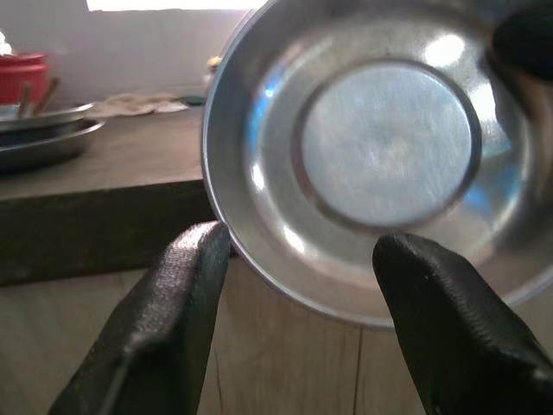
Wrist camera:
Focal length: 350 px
between point [114, 271] and point [356, 107] which is further from camera
A: point [356, 107] B: point [114, 271]
B
Please report the distance between the lens and point [528, 81].
A: 16.2 cm B: 7.7 cm C: 5.3 cm D: 11.1 cm
A
Depth reading at point [47, 235]?
A: 20.5 cm B: 29.6 cm
B
How far is point [99, 276] from where the picture was taken?
A: 91.3 cm B: 55.6 cm C: 33.8 cm
C
